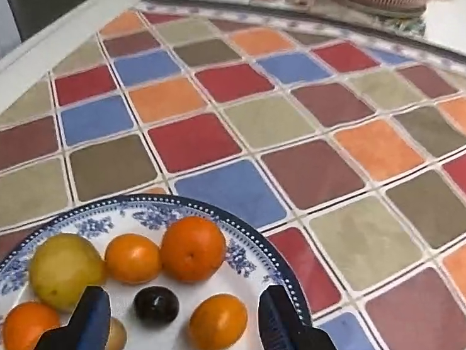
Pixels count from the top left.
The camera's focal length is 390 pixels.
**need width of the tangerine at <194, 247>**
Approx. 4 centimetres.

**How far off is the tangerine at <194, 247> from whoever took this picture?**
Approx. 23 centimetres.

